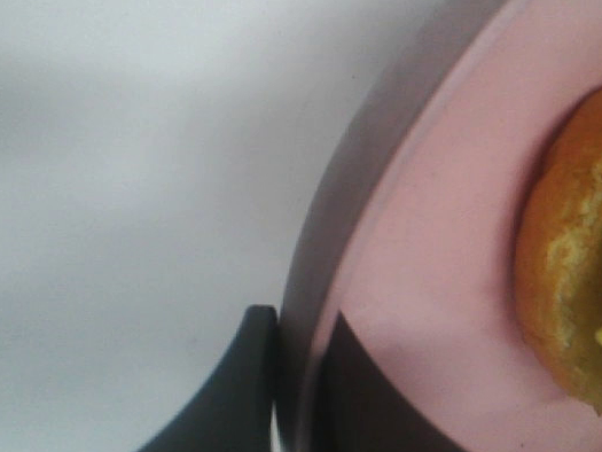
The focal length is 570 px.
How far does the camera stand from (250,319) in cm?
10.9

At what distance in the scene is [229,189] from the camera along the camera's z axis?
222 mm

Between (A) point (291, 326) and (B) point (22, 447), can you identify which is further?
(B) point (22, 447)

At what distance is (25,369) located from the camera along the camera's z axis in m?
0.212

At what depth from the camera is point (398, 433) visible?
7.5cm

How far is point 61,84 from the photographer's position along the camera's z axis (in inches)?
7.05

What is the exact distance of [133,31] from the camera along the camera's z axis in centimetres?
18.2

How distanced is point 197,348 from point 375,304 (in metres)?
0.140

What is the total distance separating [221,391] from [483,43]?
0.202ft

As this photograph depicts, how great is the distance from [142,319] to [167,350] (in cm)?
2.0

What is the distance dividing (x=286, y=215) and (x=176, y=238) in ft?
0.153

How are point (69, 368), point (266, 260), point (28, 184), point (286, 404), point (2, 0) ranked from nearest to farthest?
point (286, 404), point (2, 0), point (28, 184), point (69, 368), point (266, 260)

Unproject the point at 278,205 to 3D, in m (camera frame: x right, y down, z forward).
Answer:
(-0.009, -0.008, 0.234)

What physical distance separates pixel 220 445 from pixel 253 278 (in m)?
0.173

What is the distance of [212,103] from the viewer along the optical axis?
204 millimetres

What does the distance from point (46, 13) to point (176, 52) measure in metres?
0.041

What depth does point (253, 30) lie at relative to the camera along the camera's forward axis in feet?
0.651

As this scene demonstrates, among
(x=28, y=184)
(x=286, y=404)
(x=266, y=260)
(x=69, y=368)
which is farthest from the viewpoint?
(x=266, y=260)

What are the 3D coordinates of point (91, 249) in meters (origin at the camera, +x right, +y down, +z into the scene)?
(-0.075, 0.008, 0.205)

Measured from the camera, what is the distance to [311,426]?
0.094 metres

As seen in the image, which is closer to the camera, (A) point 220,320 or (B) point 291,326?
(B) point 291,326

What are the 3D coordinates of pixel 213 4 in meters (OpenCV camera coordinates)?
(-0.029, -0.074, 0.189)

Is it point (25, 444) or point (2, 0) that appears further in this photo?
point (25, 444)
